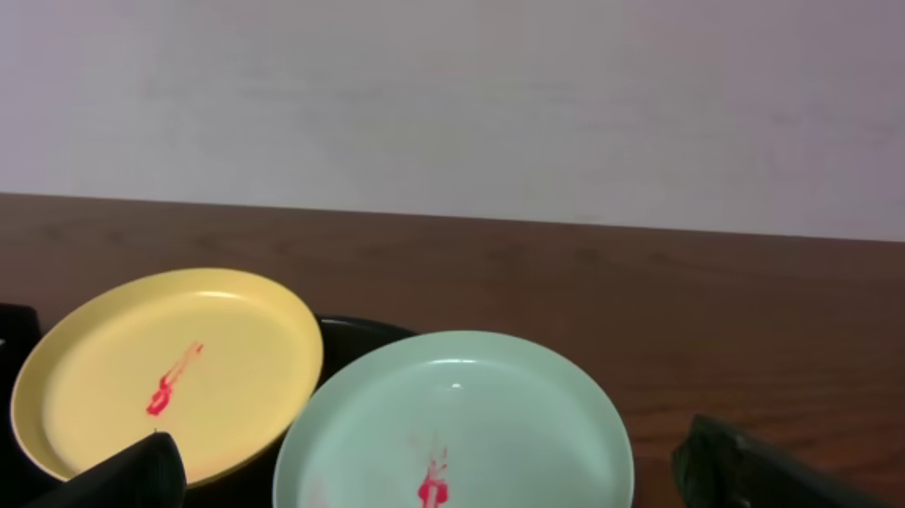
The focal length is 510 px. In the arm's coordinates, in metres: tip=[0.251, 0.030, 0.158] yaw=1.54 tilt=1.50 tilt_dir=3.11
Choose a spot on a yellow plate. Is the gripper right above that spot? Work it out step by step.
Yellow plate: pixel (168, 389)
Going straight down, the gripper lands: below the image
Error right in the image ≈ -0.164 m
Error up in the image ≈ 0.188 m
Image right, in the arm's axes = (cos(yaw), sin(yaw)) = (cos(1.54), sin(1.54)) = (0.031, 1.000)
Image up, in the arm's axes = (-sin(yaw), cos(yaw)) = (-1.000, 0.031)
Move = error right × image right + error up × image up = -0.164 × (0.031, 1.000) + 0.188 × (-1.000, 0.031) = (-0.193, -0.158) m
Goal = tip + move = (0.251, 0.030) + (-0.193, -0.158) = (0.058, -0.128) m
Distance to move = √((-0.193)² + (-0.158)²) = 0.249 m
Lined up (within 0.02 m)? 0.249 ≥ 0.02, so no
